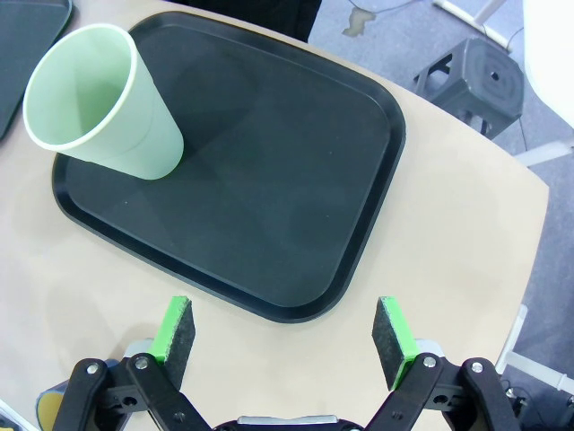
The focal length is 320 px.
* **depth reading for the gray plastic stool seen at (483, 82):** 846 millimeters
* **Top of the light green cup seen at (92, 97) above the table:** 165 millimeters
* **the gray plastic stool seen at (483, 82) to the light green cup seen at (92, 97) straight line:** 1077 millimeters
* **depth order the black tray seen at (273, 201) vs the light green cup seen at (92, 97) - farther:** The black tray
